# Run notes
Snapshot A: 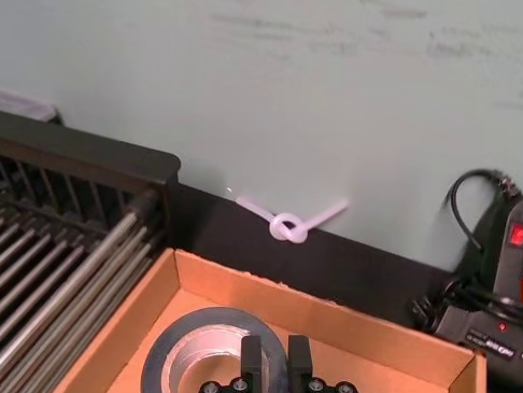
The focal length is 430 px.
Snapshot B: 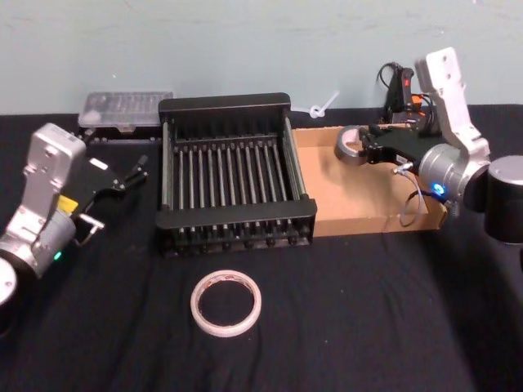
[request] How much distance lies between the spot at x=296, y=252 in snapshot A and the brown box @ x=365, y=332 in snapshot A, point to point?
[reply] 9.9 cm.
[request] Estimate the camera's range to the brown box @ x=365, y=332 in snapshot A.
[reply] 25.6 cm.
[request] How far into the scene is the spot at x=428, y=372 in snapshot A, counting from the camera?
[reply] 25.2 cm.
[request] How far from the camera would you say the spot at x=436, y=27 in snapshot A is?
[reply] 23.4 cm.
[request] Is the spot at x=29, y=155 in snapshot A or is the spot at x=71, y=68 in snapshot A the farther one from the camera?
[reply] The spot at x=71, y=68 in snapshot A.
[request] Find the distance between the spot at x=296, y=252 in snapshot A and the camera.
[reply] 34.0 cm.
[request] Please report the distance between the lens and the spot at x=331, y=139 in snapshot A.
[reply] 30.6 cm.
